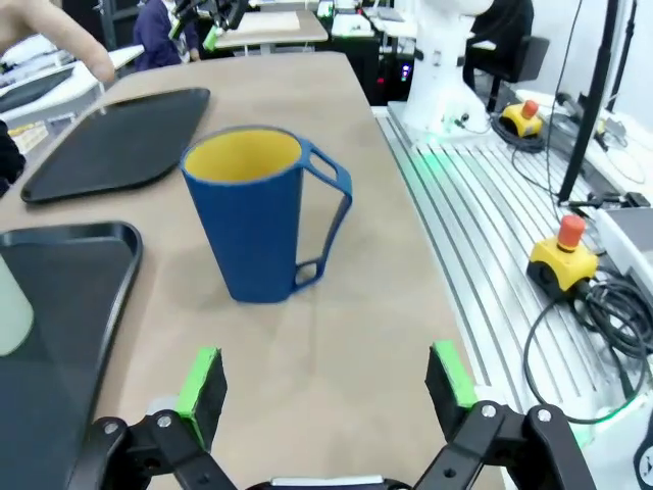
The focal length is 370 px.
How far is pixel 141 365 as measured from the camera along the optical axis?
240 millimetres

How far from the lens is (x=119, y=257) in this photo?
0.316 m

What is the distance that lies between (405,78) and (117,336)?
9.032 ft

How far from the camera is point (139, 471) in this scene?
8.6 centimetres

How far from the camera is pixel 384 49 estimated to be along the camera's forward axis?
2.377 metres

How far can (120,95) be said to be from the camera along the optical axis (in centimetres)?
69.9

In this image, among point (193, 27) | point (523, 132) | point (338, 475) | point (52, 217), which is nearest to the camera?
point (338, 475)

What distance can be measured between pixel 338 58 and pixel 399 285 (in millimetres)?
717

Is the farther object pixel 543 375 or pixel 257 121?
pixel 257 121

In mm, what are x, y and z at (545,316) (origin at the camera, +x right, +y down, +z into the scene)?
(299, 89, 437)

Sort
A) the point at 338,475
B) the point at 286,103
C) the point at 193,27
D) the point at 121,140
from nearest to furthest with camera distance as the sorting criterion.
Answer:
the point at 338,475, the point at 121,140, the point at 286,103, the point at 193,27

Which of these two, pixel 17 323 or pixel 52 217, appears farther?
pixel 52 217

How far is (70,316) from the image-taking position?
263 millimetres

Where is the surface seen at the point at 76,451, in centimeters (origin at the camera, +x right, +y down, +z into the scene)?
(-16.9, 13.5, 18.2)

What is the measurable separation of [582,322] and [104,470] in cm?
54.7

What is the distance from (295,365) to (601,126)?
0.989 meters

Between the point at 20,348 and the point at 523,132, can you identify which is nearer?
the point at 20,348

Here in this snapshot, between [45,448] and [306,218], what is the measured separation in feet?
1.014

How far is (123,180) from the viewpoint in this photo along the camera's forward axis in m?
0.417

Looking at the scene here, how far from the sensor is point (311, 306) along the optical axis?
0.283 metres

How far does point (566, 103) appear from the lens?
81.3 centimetres

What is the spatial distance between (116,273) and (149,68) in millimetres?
2159

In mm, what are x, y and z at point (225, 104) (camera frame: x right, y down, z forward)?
(-174, -256, 594)
